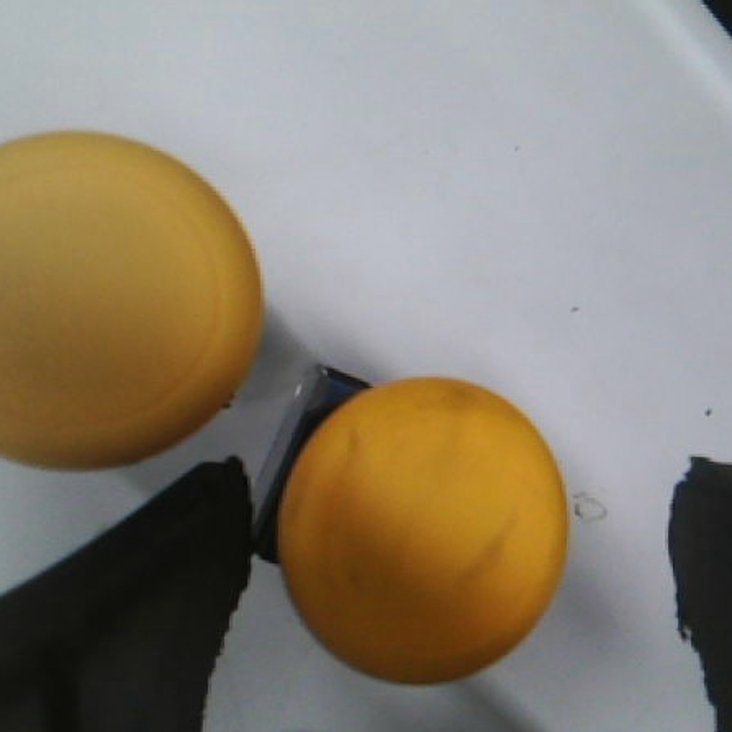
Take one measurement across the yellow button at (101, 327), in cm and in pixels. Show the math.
Physical size ≈ 3.8 cm
Endpoints: (101, 135), (101, 465)
Apparent size = 465 - 135 = 330 px
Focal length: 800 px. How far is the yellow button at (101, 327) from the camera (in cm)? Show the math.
Depth = focal length * physical size / apparent size = 800 * 3.8 / 330 = 9.2 cm
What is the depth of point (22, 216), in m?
0.090
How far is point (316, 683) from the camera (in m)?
0.169
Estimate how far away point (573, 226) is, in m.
0.196
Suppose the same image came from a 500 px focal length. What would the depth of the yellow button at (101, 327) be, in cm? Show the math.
Depth = focal length * physical size / apparent size = 500 * 3.8 / 330 = 5.8 cm
